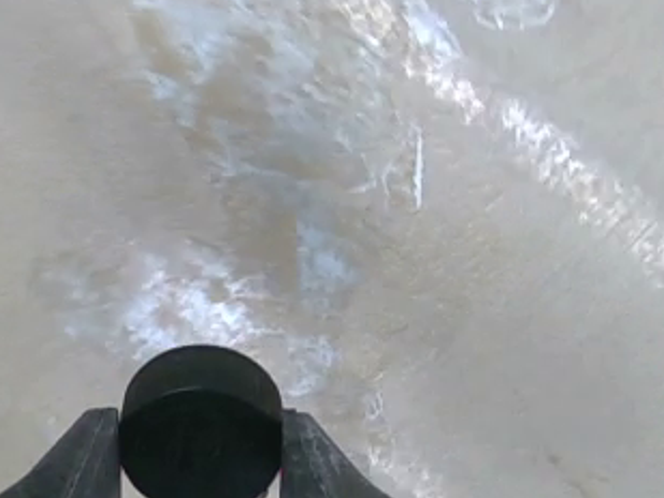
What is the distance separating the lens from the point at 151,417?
0.135 metres

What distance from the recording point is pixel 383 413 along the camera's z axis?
0.264 meters

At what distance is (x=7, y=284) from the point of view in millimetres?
254

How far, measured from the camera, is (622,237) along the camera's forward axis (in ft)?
0.841

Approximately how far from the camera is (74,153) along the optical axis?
24.8 centimetres

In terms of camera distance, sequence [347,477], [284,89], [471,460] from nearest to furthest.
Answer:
[347,477] → [284,89] → [471,460]

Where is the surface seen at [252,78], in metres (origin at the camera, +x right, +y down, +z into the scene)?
(-0.023, -0.048, 0.246)

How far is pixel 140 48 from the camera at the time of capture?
244 millimetres

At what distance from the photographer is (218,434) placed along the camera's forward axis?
0.138 m

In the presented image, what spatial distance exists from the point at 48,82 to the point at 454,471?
17.2 cm

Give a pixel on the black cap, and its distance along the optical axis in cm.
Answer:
(200, 430), 13.8 cm

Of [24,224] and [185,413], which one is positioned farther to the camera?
[24,224]

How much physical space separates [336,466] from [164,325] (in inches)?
6.13

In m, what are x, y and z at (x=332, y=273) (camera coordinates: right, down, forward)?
(-0.001, 0.008, 0.256)

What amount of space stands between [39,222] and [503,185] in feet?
0.452

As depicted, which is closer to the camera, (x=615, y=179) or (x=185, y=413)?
(x=185, y=413)

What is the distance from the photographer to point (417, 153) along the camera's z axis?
0.823ft

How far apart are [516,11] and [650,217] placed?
6.9 centimetres
